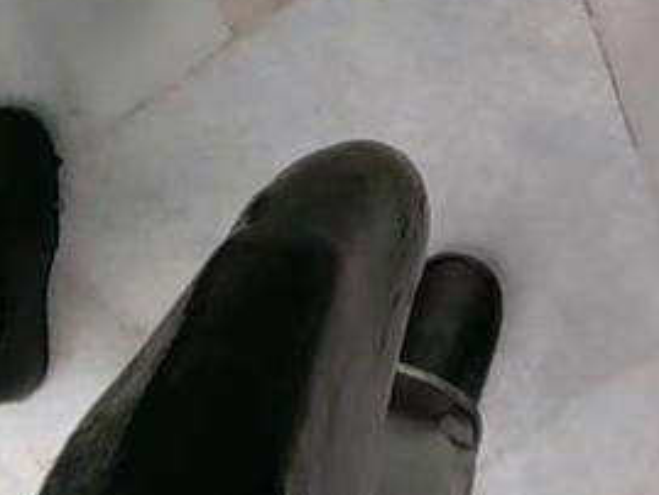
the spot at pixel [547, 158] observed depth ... 62.7 centimetres.
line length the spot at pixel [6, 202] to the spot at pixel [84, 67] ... 10.0 centimetres.
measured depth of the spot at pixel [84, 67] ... 68.7 centimetres.
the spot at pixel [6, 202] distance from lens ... 67.4 centimetres.
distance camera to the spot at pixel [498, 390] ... 65.9 centimetres.
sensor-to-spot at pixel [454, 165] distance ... 64.2 centimetres.
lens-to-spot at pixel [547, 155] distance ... 62.7 centimetres.
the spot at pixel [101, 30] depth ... 68.0 centimetres.
